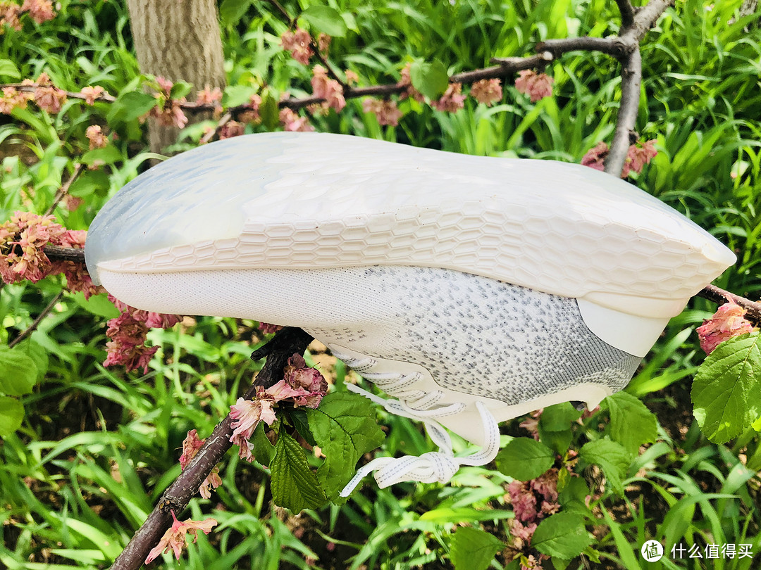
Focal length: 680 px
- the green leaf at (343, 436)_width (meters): 0.033
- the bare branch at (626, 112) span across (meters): 0.012
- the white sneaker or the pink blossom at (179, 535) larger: white sneaker
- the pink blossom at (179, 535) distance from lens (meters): 0.289
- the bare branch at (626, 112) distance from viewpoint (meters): 0.464
